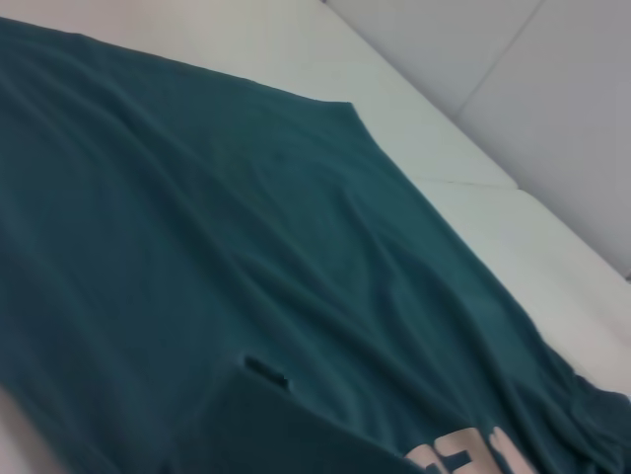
Operator: How far away does the white tabletop located at (473, 148) sit from the point where this was shot (centimeters)?
Robot: 97.8
Operator: How far away does the surface at (599, 271) sit from the point where this was shot (centimeters)?
Robot: 81.8
Operator: How far away does the surface at (437, 55) sit from the point where this was shot (centimeters)?
Robot: 107.5
